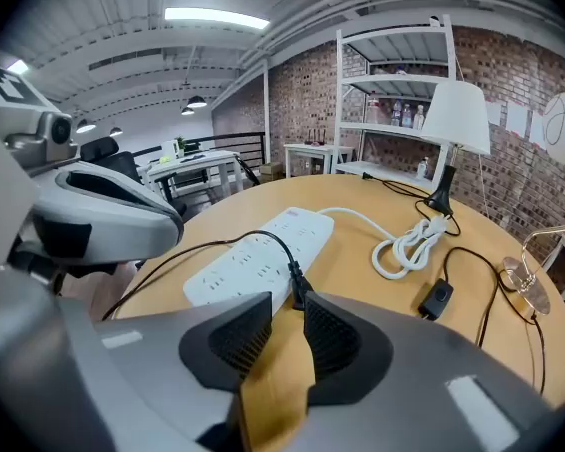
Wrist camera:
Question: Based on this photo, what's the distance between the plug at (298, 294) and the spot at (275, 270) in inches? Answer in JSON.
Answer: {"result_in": 1.4}

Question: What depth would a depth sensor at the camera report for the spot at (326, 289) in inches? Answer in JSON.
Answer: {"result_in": 6.7}

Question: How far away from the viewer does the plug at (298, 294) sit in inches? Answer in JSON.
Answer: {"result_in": 5.7}

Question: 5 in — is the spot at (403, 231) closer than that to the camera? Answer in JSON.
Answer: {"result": false}

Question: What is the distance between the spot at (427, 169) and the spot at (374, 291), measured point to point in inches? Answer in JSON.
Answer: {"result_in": 67.7}

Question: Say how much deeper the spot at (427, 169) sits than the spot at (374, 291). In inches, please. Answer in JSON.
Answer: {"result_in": 35.7}

